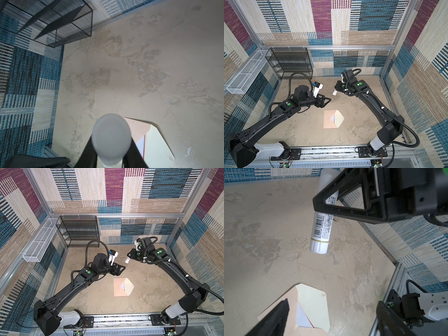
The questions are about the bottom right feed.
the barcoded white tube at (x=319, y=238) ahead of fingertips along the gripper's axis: 6.9 centimeters
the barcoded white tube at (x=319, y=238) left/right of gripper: left
